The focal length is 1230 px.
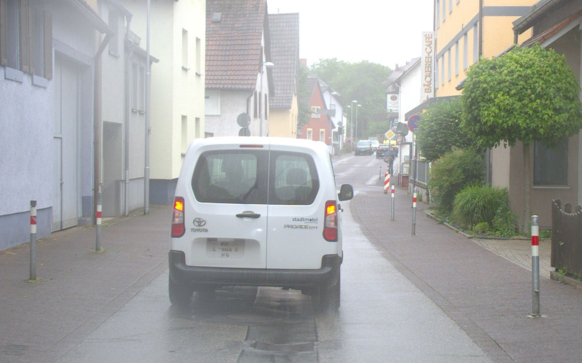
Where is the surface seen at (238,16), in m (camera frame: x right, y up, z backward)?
(-2.77, 8.70, -65.29)

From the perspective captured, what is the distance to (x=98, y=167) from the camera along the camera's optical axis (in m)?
27.4

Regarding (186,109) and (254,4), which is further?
(254,4)

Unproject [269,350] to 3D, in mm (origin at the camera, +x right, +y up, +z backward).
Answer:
(-179, -1392, -10200)

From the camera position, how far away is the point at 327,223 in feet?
39.3

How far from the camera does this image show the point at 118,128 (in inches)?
1235

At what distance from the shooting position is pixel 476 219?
89.8 feet

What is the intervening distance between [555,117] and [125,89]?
428 inches

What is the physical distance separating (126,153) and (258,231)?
780 inches

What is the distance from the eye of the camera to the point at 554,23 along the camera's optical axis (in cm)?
3222

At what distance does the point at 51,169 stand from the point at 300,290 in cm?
1071

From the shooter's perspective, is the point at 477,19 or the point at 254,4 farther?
the point at 254,4

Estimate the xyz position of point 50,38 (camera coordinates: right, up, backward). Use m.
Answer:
(-4.25, 2.52, -21.82)

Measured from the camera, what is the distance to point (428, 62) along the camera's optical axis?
6927 cm

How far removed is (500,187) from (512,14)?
1191cm

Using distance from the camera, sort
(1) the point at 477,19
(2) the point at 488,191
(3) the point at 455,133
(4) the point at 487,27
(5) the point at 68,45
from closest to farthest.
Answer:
(5) the point at 68,45
(2) the point at 488,191
(3) the point at 455,133
(4) the point at 487,27
(1) the point at 477,19

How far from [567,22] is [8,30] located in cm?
1653

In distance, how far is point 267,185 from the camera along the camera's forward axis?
472 inches

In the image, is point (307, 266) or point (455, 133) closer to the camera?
point (307, 266)

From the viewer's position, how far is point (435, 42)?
57.4 metres

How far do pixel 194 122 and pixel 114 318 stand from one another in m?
29.2

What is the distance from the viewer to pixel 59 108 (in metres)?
22.3

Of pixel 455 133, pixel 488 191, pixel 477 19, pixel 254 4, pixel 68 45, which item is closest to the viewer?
pixel 68 45
